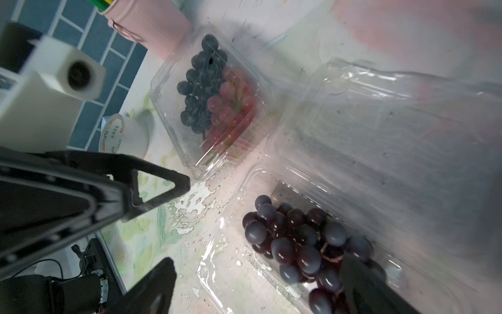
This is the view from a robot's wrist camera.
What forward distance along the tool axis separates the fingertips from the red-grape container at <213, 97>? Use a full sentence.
The forward offset of the red-grape container at <213, 97> from the gripper's fingertips along the gripper's pointing direction is 6.0 inches.
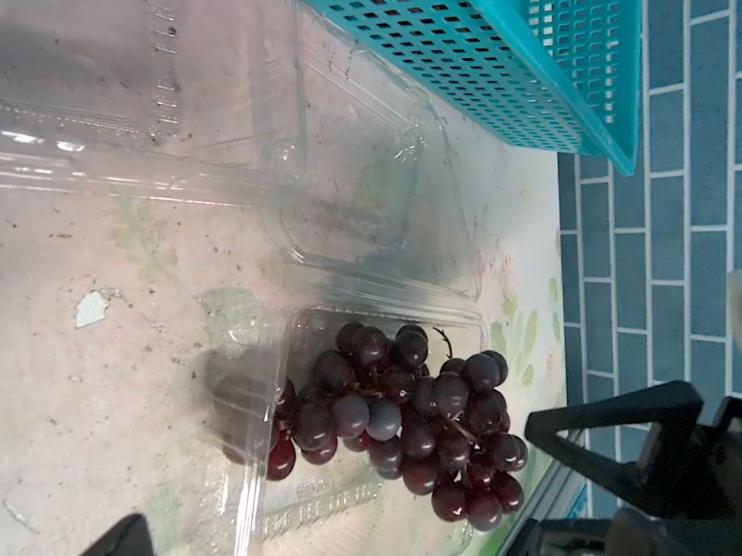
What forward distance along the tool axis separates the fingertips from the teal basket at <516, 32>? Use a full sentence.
The forward offset of the teal basket at <516, 32> from the gripper's fingertips along the gripper's pointing direction is 5.7 inches.
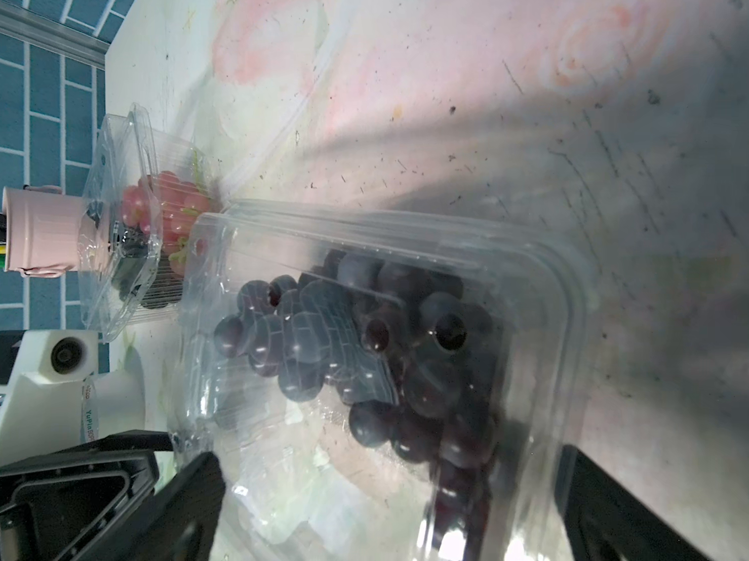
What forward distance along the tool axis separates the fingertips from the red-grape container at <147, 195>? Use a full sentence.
The forward offset of the red-grape container at <147, 195> from the gripper's fingertips along the gripper's pointing direction is 7.4 inches.
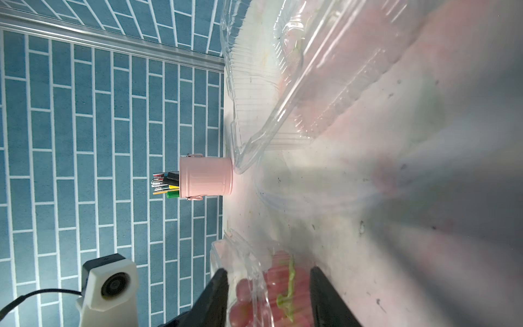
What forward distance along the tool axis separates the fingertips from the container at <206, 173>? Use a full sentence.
The forward offset of the container at <206, 173> from the gripper's fingertips along the gripper's pointing direction is 11.9 inches.
